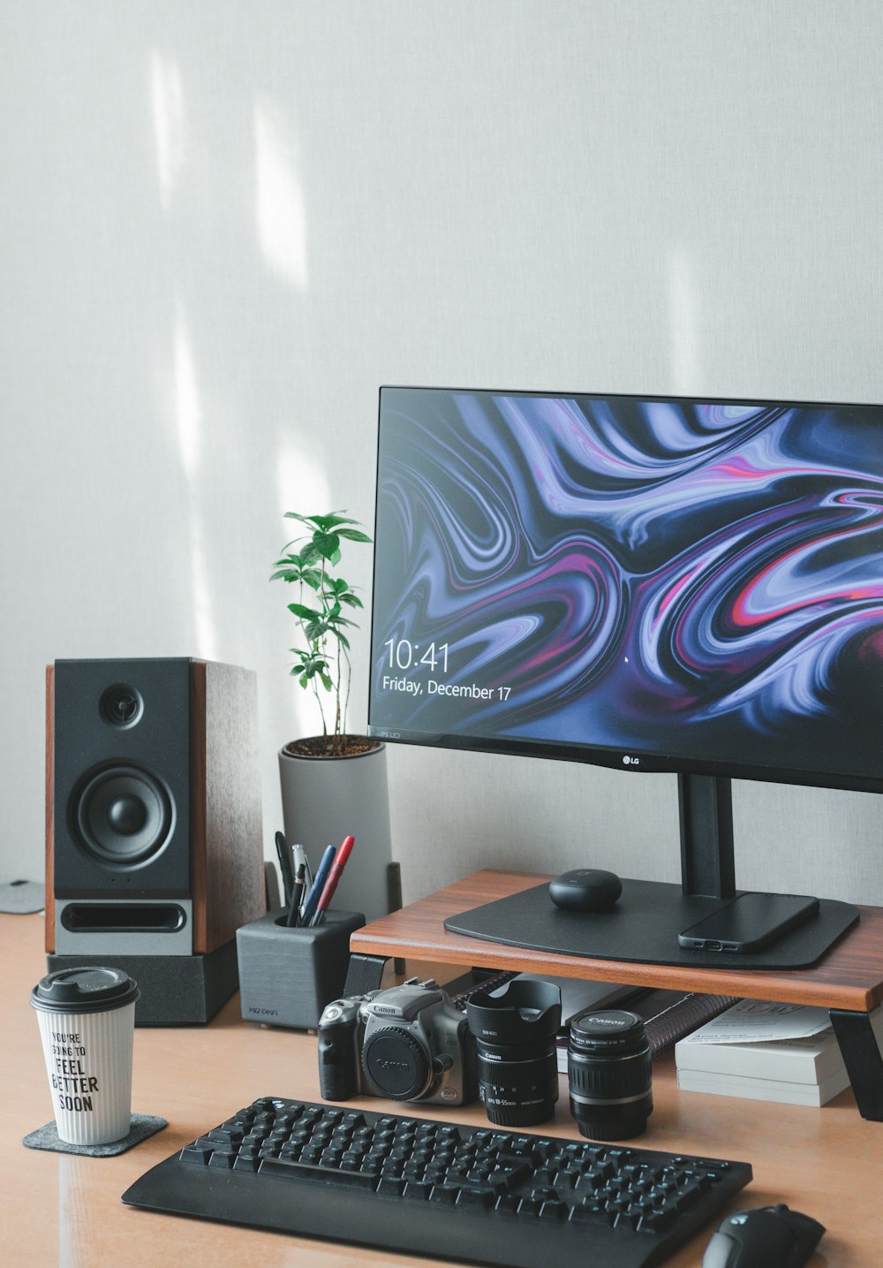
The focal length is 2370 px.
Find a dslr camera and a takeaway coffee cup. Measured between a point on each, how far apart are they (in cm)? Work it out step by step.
Dslr camera: pixel (396, 1046), depth ≈ 186.3 cm
Takeaway coffee cup: pixel (87, 1050), depth ≈ 181.1 cm
Difference across the image ≈ 23.5 cm
Depth difference = 186.3 − 181.1 = 5.2 cm
Straight-line distance = √(difference across the image² + depth difference²) = √(23.5² + 5.2²) = 24.1 cm
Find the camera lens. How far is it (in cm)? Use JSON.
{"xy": [517, 1051], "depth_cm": 181.9}
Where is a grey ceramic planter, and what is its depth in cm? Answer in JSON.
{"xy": [341, 816], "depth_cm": 221.9}
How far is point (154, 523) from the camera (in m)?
2.514
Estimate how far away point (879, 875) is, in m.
2.139
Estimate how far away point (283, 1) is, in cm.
235.4
